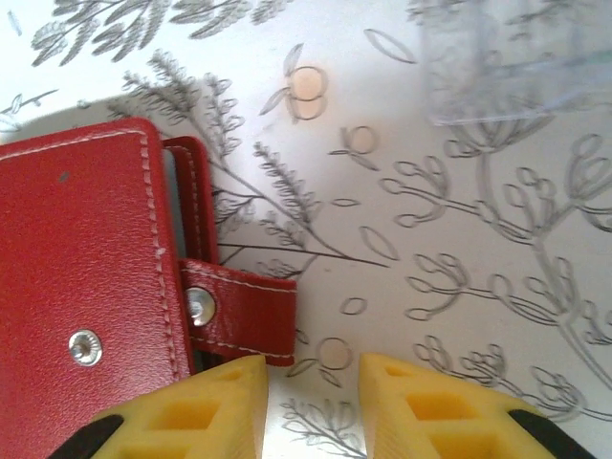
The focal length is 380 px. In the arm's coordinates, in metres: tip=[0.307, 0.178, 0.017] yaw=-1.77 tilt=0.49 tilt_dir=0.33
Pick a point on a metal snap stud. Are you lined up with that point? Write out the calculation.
Metal snap stud: at (203, 308)
Spot straight below the gripper: (318, 364)
Error right in the image ≈ -0.025 m
Error up in the image ≈ 0.016 m
Image right, in the arm's axes = (cos(yaw), sin(yaw)) = (cos(-1.77), sin(-1.77)) = (-0.198, -0.980)
Image up, in the arm's axes = (-sin(yaw), cos(yaw)) = (0.980, -0.198)
Move = error right × image right + error up × image up = -0.025 × (-0.198, -0.980) + 0.016 × (0.980, -0.198) = (0.021, 0.021) m
Goal = tip + move = (0.307, 0.178) + (0.021, 0.021) = (0.328, 0.199) m
Distance to move = √(0.021² + 0.021²) = 0.030 m
Lined up (within 0.02 m)? 0.030 ≥ 0.02, so no
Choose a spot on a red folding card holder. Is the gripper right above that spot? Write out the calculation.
Red folding card holder: at (105, 313)
Spot straight below the gripper: (318, 364)
Error right in the image ≈ -0.048 m
Error up in the image ≈ 0.016 m
Image right, in the arm's axes = (cos(yaw), sin(yaw)) = (cos(-1.77), sin(-1.77)) = (-0.198, -0.980)
Image up, in the arm's axes = (-sin(yaw), cos(yaw)) = (0.980, -0.198)
Move = error right × image right + error up × image up = -0.048 × (-0.198, -0.980) + 0.016 × (0.980, -0.198) = (0.025, 0.044) m
Goal = tip + move = (0.307, 0.178) + (0.025, 0.044) = (0.332, 0.222) m
Distance to move = √(0.025² + 0.044²) = 0.051 m
Lined up (within 0.02 m)? 0.051 ≥ 0.02, so no
